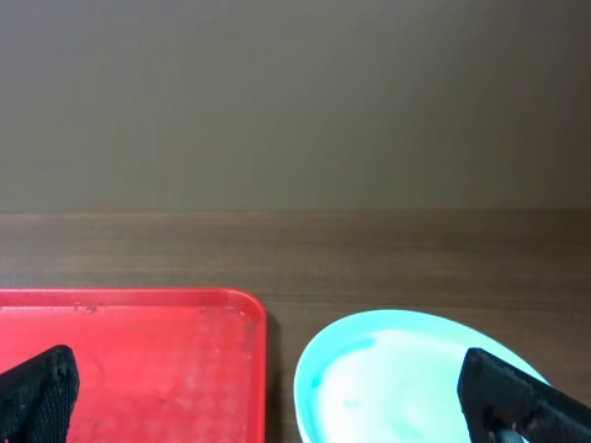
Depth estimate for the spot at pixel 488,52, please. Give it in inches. 21.9 inches.
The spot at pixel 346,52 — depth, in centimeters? 54.4 centimeters.
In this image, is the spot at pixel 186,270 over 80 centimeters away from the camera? No.
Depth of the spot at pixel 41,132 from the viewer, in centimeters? 56.4 centimeters.
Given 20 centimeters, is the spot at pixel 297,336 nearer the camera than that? No.
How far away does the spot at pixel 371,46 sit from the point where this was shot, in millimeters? 542 millimeters.
